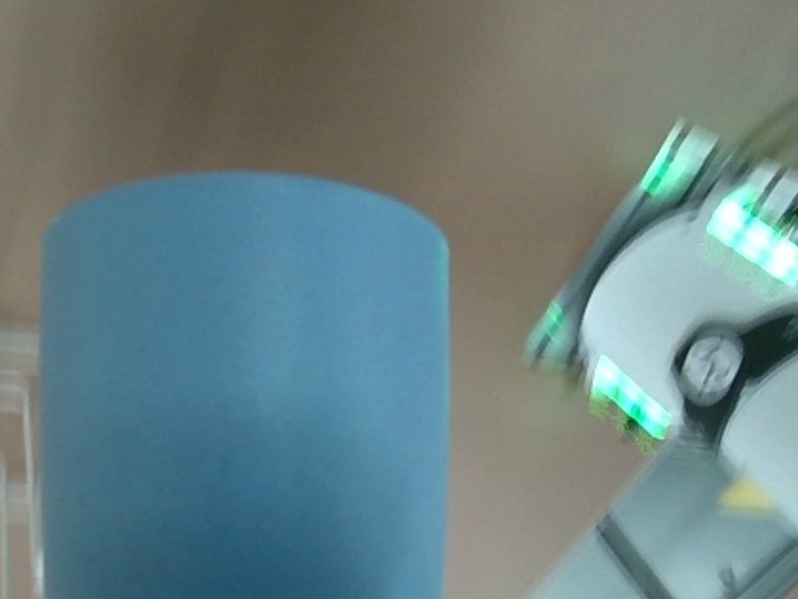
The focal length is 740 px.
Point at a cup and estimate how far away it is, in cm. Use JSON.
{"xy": [244, 483], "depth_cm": 9.8}
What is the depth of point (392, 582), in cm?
10.9
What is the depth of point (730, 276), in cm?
49.8
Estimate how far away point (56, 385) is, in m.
0.109
